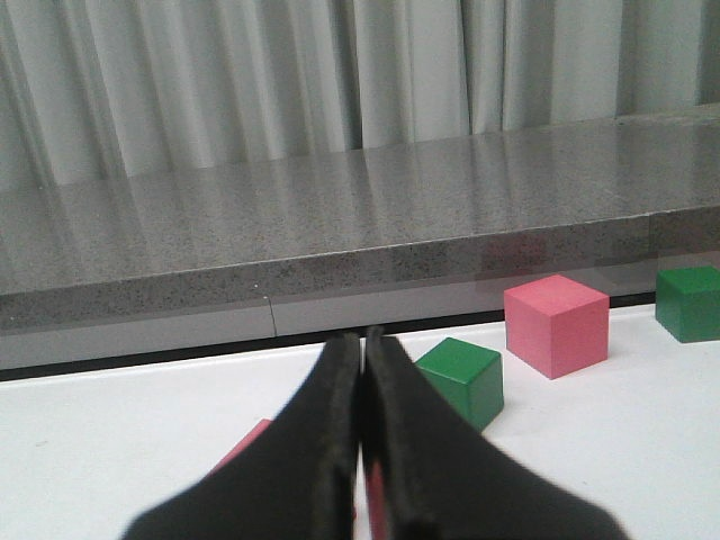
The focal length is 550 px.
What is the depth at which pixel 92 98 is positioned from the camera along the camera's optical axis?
1130 millimetres

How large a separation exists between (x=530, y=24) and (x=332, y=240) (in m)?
0.772

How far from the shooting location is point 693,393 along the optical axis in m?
0.419

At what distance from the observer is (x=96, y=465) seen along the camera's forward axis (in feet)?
1.412

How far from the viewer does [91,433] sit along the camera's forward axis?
47.2cm

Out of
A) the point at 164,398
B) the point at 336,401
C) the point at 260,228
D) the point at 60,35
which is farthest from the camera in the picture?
the point at 60,35

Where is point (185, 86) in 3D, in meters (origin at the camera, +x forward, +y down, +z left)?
(1.103, -0.316, 0.349)

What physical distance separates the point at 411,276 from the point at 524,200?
0.174 metres

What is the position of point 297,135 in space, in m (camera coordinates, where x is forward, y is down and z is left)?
(1.178, -0.234, 0.135)

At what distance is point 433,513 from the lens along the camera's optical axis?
2.35 inches

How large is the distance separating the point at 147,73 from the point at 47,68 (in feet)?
0.599

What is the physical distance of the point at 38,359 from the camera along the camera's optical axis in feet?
1.878

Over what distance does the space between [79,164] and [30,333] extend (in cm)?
69.2

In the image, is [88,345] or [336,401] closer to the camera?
[336,401]

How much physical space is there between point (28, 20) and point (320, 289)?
90.1 centimetres

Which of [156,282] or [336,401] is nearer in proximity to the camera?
[336,401]

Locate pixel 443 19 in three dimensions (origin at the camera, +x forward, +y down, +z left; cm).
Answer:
(106.5, -43.2, -15.9)

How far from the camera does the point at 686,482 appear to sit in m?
0.340

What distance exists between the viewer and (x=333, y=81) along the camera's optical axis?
1113 millimetres

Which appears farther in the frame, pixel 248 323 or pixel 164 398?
pixel 248 323

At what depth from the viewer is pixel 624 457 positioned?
0.368 meters

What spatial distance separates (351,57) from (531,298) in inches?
31.38

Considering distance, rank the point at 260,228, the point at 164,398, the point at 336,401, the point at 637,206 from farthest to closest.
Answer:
the point at 260,228 > the point at 637,206 > the point at 164,398 > the point at 336,401
